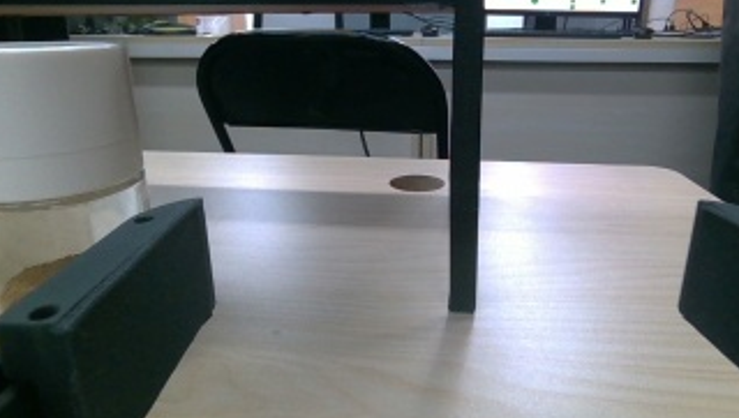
sensor-to-surface at (680, 139) distance - 1413 millimeters
the surface at (220, 79) depth - 812 millimeters
the surface at (539, 202) depth - 335 millimeters
distance camera to the surface at (287, 329) - 195 millimeters
camera depth of the surface at (532, 148) - 1500 millimeters
the surface at (178, 130) camera range - 1691 millimeters
sensor-to-surface at (481, 45) distance - 157 millimeters
